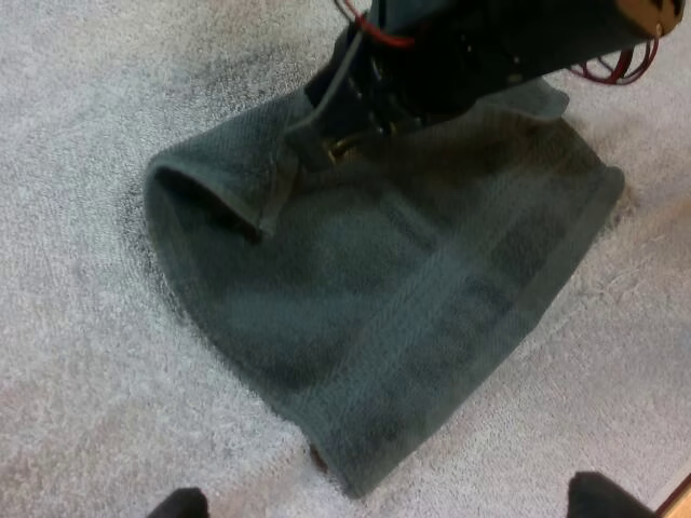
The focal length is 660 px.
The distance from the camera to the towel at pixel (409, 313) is 36.5 centimeters.
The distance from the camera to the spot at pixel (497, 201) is 40.8 centimeters.
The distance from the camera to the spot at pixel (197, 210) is 34.8 centimeters.
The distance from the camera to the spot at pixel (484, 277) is 38.6 centimeters.
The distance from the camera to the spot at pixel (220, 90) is 38.5 centimeters.
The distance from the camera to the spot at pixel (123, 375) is 31.6 centimeters.
